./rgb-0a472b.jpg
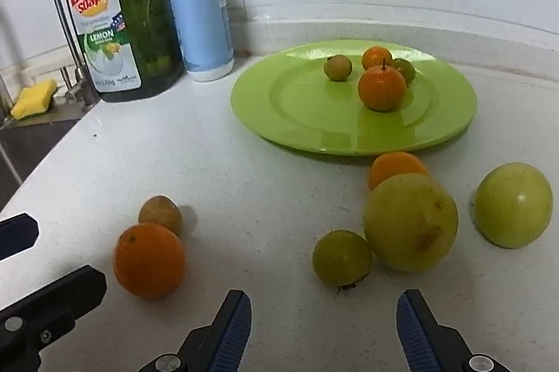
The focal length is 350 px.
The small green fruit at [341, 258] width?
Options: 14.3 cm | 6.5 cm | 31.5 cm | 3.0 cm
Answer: 3.0 cm
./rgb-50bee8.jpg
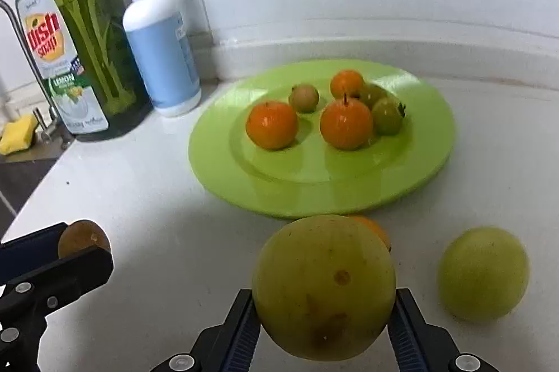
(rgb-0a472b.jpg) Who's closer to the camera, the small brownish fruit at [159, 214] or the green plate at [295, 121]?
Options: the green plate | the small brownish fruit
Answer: the small brownish fruit
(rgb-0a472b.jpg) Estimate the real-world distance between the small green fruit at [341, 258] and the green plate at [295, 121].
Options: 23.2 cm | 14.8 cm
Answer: 14.8 cm
